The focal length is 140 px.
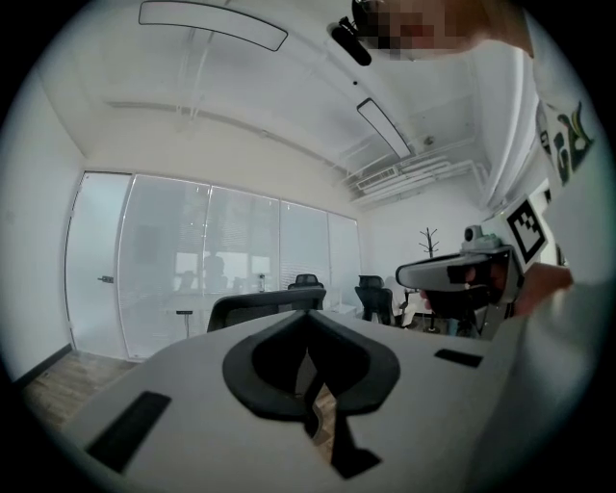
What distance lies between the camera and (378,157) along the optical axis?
2625mm

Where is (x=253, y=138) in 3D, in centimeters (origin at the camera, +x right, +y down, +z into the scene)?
(-97.3, -192.1, 219.8)

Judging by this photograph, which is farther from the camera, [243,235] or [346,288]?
[346,288]

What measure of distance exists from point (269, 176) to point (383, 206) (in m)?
2.80

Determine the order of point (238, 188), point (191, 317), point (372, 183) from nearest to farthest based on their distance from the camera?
point (191, 317), point (238, 188), point (372, 183)

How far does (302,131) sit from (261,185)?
118.4 centimetres

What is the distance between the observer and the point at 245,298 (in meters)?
0.29

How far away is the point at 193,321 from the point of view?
55.89 inches

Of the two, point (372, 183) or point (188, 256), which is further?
point (372, 183)

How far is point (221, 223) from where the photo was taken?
1806 millimetres

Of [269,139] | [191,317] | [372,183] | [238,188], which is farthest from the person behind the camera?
[372,183]

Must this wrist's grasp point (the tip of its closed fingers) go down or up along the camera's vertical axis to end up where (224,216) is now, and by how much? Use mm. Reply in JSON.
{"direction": "up", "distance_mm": 441}

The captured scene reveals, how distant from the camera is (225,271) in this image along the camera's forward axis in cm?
175.4

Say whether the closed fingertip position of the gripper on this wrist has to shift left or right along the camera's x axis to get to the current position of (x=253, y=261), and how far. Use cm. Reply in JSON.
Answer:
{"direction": "left", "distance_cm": 77.8}

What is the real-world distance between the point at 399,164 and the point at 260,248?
10.147 ft

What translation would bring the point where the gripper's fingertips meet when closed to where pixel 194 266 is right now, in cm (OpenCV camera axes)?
(-141.2, 22.6, 142.7)

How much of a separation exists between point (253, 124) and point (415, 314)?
4546 mm

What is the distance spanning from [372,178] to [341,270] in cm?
219.7

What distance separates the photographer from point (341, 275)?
3.00m

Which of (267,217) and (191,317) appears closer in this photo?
(191,317)

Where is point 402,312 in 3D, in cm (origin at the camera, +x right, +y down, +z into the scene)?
(136.1, 98.0, 173.8)

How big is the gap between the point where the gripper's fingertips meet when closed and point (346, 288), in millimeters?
3178

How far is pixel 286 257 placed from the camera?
90.99 inches

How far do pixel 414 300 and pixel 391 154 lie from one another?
118.54 inches

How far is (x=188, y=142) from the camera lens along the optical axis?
1.53 m

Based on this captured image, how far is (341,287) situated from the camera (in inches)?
115.82

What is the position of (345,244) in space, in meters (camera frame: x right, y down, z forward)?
(0.855, 0.003, 3.226)
